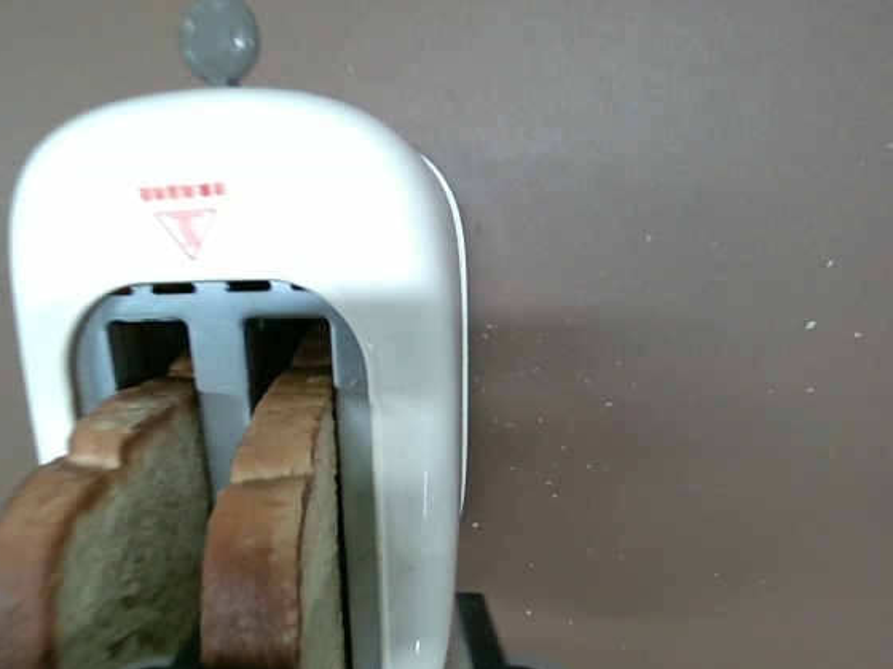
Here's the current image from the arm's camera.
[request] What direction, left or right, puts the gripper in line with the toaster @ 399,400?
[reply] Right
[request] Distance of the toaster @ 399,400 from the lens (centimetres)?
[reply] 16.8 centimetres
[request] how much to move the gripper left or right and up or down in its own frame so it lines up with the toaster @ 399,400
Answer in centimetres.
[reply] Right: 1.3 centimetres and up: 5.9 centimetres
